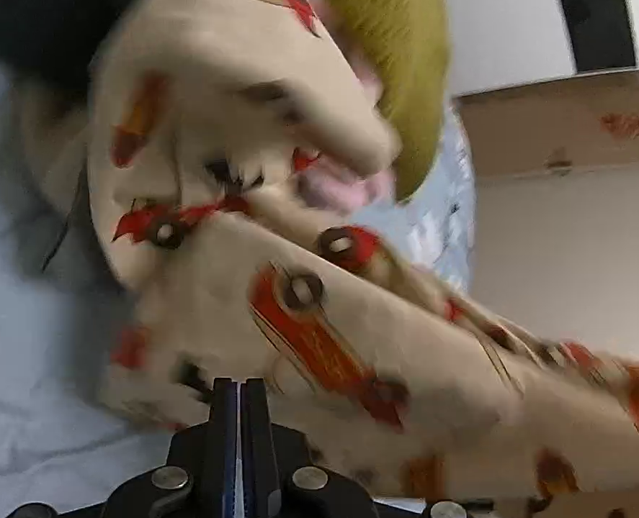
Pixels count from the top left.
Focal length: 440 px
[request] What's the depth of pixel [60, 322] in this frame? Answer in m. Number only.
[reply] 0.277
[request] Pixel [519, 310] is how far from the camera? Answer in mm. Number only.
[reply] 2154
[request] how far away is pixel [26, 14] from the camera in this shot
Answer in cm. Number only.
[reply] 21.8
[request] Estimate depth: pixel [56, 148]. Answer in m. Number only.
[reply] 0.251
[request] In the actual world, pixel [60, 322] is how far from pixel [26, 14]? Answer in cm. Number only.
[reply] 22.4
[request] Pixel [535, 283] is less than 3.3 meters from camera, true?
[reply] yes
